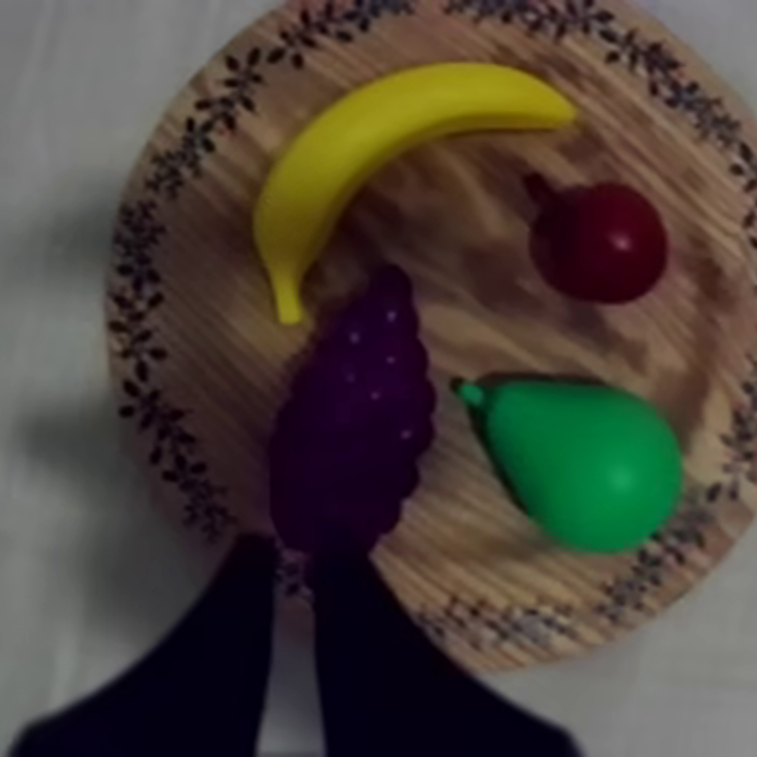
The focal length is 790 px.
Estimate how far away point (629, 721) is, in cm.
31.0
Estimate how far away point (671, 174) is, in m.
0.296
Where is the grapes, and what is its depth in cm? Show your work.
Pixel: (357, 411)
Endpoints: (290, 389), (423, 452)
Size in pixels = √((423 − 290)² + (452 − 389)²) = 147 px
Real size ≈ 5.2 cm
Depth = focal length × real size / size in pixels = 790 × 5.2 / 147 = 27.9 cm
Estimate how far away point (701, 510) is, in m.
0.297
